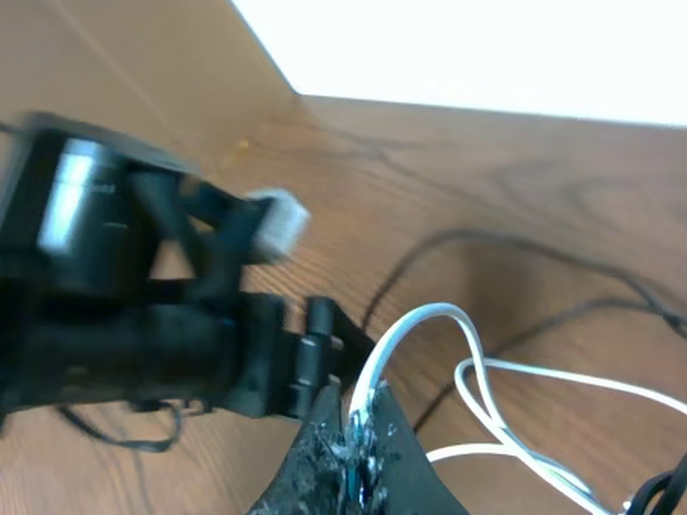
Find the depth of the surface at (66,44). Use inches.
Somewhere near 27.3 in.
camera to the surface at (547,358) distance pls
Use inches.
That's 15.2 in.
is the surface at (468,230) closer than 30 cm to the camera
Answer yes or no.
no
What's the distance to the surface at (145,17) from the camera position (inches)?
About 29.0 in from the camera.
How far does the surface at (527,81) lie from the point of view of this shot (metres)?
I'd say 0.538 m.
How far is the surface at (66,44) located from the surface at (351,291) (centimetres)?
Straight line: 54.6 cm.
